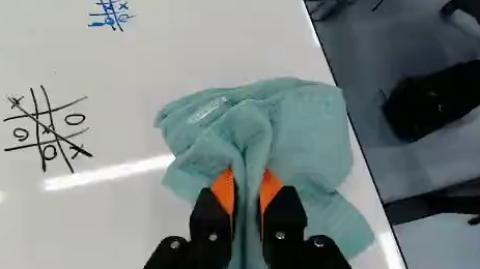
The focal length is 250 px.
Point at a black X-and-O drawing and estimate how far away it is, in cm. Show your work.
Pixel: (40, 135)
Edges: (13, 128), (88, 128)
Size in the image = 88 − 13 = 75 px
Real size ≈ 9.1 cm
Distance from the camera = focal length × real size ÷ size in the image = 250 × 9.1 ÷ 75 = 30.3 cm
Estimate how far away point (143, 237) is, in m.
0.259
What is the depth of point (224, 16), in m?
0.322
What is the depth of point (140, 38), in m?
0.315
